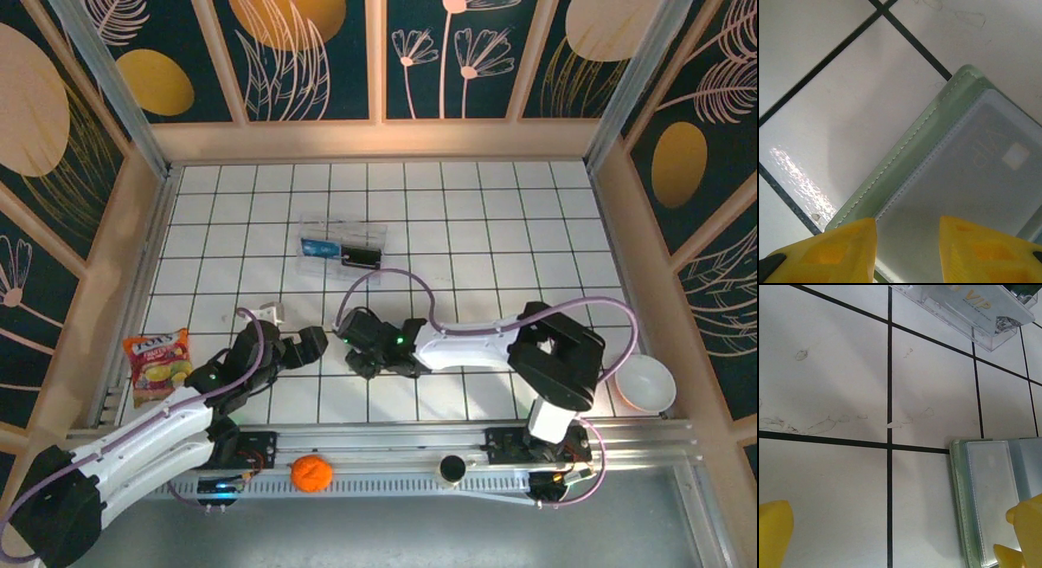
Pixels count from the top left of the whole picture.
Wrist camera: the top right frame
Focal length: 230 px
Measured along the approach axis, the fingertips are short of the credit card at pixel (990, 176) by 0.017 meters.
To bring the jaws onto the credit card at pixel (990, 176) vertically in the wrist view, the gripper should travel 0.014 meters up.
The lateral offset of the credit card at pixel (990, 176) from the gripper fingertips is 0.037 meters right.
